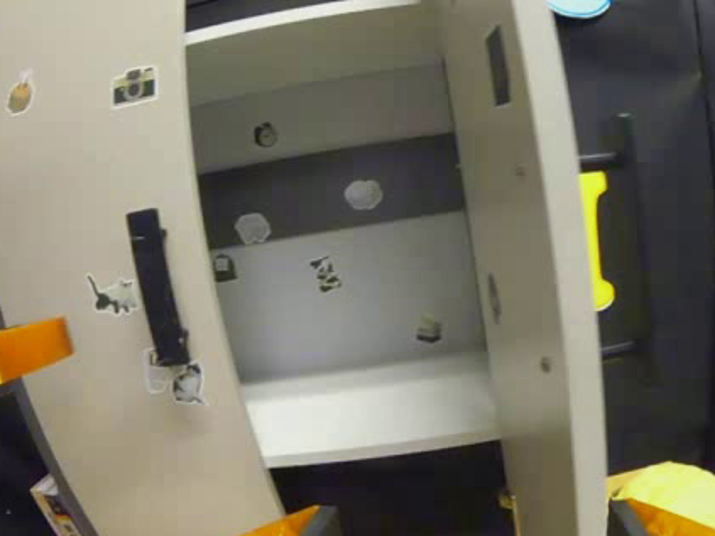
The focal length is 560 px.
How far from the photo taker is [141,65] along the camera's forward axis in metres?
0.415

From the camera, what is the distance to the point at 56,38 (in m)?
0.390

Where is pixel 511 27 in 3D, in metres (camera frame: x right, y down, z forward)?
(0.056, -0.108, 0.187)

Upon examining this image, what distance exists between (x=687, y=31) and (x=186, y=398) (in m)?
1.085

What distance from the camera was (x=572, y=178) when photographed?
183 millimetres

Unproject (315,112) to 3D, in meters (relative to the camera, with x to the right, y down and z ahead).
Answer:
(-0.064, -0.241, 0.717)

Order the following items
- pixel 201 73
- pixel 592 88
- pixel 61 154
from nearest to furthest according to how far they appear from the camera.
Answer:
pixel 61 154, pixel 201 73, pixel 592 88

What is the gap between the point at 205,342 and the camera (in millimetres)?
446

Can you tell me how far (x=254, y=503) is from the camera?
46.8cm

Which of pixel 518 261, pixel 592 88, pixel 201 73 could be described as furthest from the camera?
pixel 592 88

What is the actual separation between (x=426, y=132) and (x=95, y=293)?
0.481 metres

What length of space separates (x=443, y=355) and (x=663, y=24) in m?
0.821

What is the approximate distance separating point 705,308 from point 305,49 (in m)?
0.887

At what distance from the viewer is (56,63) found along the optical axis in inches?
15.48

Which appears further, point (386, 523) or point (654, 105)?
point (654, 105)

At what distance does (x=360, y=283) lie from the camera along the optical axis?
0.730 metres

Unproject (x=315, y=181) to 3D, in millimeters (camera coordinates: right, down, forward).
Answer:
(-60, -131, 725)

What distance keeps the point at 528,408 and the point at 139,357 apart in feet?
1.052

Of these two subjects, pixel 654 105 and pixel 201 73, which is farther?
pixel 654 105

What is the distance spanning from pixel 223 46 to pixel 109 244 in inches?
10.36

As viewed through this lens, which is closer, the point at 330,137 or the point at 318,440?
the point at 318,440

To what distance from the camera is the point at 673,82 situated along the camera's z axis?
0.835m

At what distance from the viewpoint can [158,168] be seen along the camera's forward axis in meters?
0.426
